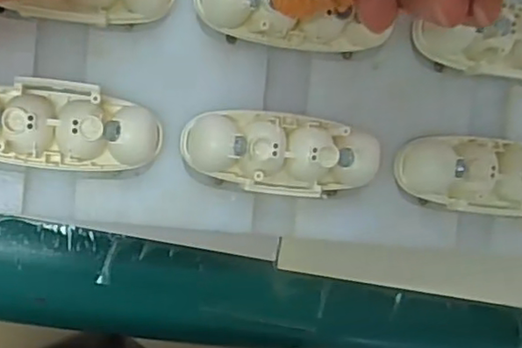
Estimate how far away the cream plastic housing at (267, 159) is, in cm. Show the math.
Edge pixels: (179, 143), (380, 164)
Actual size ≈ 6.4 cm
Size in the image = √((380 − 179)² + (164 − 143)²) = 202 px
Focal length ≈ 630 px
Depth = focal length × actual size / size in the image = 630 × 6.4 / 202 = 20.0 cm
